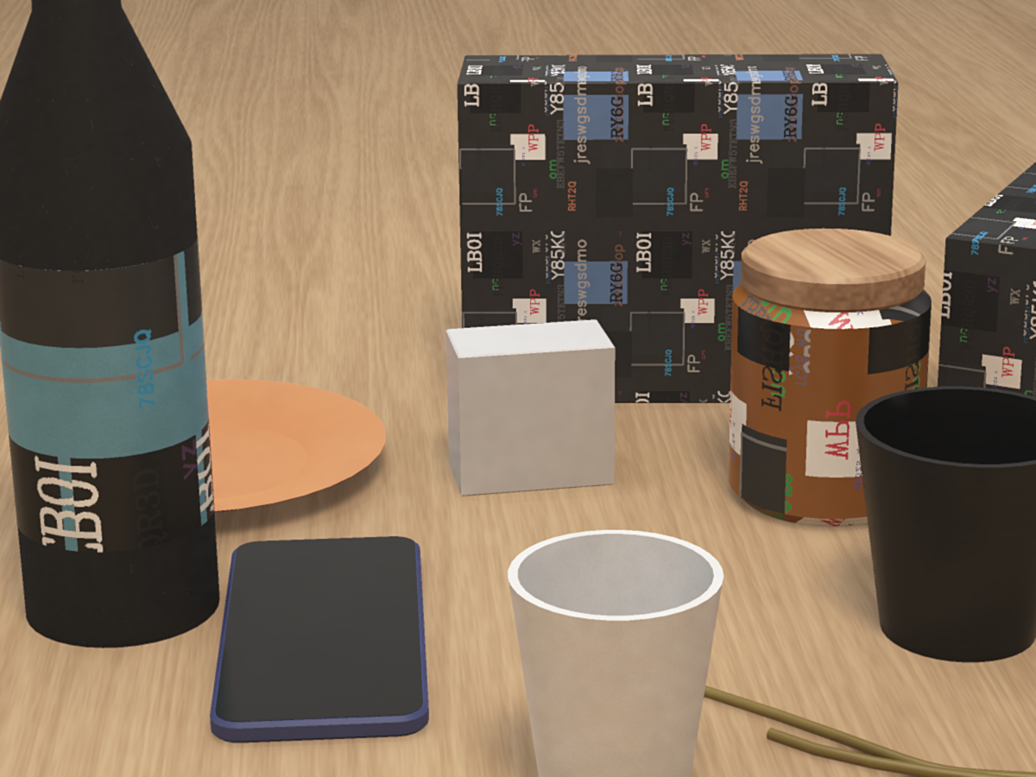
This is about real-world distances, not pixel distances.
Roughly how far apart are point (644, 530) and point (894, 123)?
0.240m

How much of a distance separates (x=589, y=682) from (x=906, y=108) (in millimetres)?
1070

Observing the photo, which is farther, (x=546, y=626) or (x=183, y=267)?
(x=183, y=267)

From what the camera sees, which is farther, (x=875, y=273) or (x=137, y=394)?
(x=875, y=273)

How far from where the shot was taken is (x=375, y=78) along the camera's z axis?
1.815 m

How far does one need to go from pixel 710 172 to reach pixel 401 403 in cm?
18.9

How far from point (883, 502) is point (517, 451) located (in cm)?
21.1

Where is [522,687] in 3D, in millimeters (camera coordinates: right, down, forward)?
(2, 109, 823)

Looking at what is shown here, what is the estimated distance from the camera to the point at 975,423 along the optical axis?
34.45 inches

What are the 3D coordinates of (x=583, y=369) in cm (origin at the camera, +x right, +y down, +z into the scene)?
(2.8, -0.8, 98.2)

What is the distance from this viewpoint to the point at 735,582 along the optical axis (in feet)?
2.973

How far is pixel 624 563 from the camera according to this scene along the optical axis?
75.4 centimetres

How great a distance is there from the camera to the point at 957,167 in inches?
60.02

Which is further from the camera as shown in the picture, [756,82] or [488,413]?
[756,82]

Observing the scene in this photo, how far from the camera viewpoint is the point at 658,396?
1.099 meters

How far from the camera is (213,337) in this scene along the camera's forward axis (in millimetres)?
1203

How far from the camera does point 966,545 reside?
32.03 inches
